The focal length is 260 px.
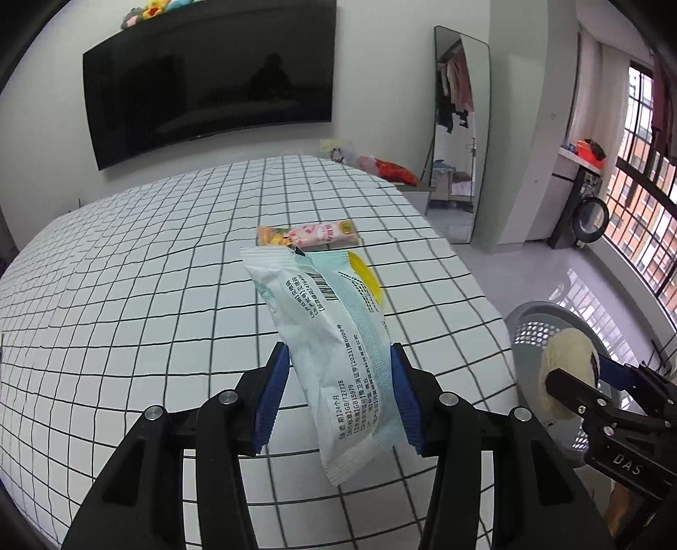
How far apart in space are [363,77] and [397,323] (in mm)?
1386

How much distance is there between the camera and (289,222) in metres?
0.38

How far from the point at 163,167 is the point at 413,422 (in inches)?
63.89

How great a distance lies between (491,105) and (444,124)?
1.442ft

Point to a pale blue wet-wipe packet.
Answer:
(335, 339)

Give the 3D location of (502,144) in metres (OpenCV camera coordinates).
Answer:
(1.019, -0.868, 1.217)

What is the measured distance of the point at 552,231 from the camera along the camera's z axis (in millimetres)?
1690

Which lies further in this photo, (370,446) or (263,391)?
(370,446)

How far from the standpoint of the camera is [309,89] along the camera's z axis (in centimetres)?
102.8

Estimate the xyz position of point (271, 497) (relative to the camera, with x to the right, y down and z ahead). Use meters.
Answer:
(-0.048, 0.150, 0.132)

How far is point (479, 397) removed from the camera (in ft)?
0.63

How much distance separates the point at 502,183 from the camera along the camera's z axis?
4.389 feet

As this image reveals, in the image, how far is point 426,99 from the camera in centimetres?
117.2

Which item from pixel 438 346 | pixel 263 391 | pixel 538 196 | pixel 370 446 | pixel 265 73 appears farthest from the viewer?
pixel 538 196

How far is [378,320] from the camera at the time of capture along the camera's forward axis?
0.12 meters

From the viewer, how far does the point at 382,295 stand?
0.28 meters

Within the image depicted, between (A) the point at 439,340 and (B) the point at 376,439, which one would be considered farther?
(A) the point at 439,340

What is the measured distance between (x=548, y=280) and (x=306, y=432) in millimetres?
2012
